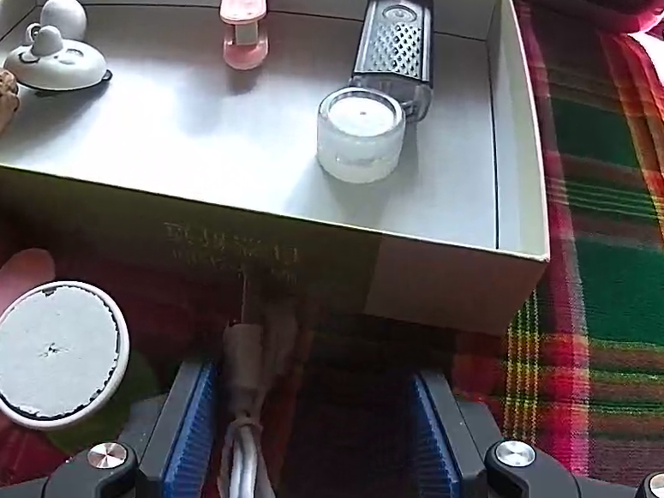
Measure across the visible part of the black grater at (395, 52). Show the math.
Physical span ≈ 2.6 cm
Opposite edges: (359, 45), (431, 59)
Span in pixels = √((431 − 359)² + (59 − 45)²) = 73 px
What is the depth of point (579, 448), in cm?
11.2
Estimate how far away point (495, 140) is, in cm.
17.7
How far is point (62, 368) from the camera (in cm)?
9.5
